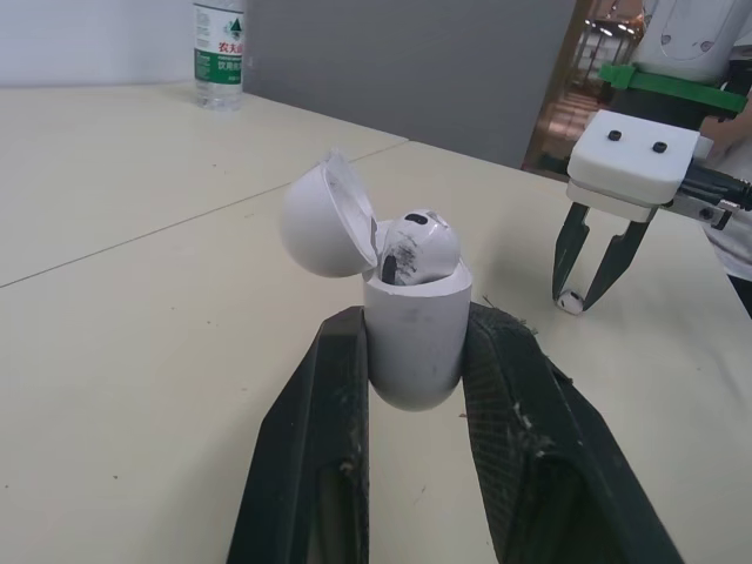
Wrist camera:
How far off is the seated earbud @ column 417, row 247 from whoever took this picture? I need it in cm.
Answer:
It's about 8.0 cm away.
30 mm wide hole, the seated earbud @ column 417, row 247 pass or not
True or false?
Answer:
true
